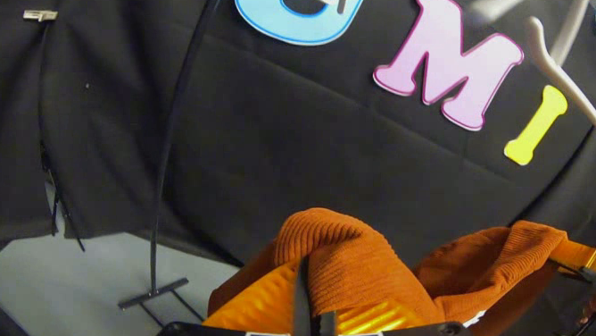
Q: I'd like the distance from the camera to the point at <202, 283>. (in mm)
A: 1137 millimeters.
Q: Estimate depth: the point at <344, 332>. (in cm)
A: 8 centimeters.
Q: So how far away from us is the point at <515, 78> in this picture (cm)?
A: 58 centimeters.
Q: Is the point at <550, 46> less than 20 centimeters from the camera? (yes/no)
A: No.
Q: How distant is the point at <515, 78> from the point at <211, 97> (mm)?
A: 832 millimeters.
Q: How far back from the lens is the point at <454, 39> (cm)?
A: 55 centimeters.
